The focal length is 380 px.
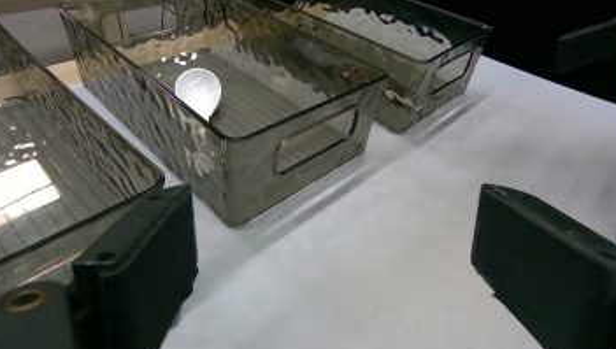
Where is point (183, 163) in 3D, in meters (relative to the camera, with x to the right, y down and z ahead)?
(-0.090, -0.008, 0.274)

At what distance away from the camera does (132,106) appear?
11.83 inches

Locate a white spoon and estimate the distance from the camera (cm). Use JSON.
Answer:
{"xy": [199, 90], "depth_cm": 36.0}

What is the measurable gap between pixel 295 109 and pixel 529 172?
228 mm

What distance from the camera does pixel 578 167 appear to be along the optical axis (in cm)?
36.5

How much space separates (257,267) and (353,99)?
0.446ft

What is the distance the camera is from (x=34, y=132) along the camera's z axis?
1.023ft

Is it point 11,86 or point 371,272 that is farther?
point 11,86

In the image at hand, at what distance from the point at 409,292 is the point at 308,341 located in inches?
2.91

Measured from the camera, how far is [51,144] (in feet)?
0.994

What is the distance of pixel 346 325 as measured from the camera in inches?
8.64

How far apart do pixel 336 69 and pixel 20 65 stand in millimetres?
255

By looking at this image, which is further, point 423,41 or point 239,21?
point 423,41

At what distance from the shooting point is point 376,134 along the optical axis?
1.220ft

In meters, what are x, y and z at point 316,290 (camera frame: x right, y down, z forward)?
(0.005, 0.072, 0.235)

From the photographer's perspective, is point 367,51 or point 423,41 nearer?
point 367,51

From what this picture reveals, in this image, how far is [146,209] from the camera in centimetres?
7.3

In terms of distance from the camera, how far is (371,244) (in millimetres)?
267
